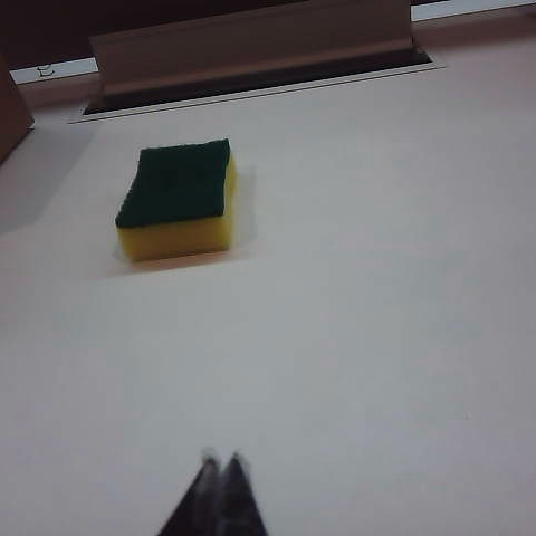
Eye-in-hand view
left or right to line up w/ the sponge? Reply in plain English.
Left, no doubt.
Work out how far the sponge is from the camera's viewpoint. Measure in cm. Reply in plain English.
Depth: 32 centimetres.
